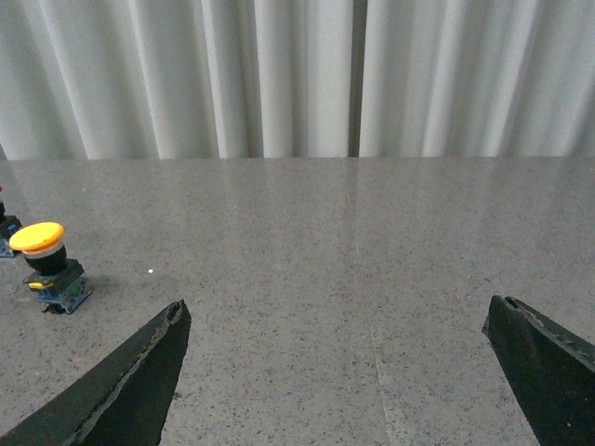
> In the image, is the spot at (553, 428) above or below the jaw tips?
below
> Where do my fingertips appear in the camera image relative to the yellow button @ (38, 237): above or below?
below
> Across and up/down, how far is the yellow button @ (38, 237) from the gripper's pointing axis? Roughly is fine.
left by 22 cm; down by 9 cm
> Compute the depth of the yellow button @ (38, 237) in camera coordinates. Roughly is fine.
30 cm
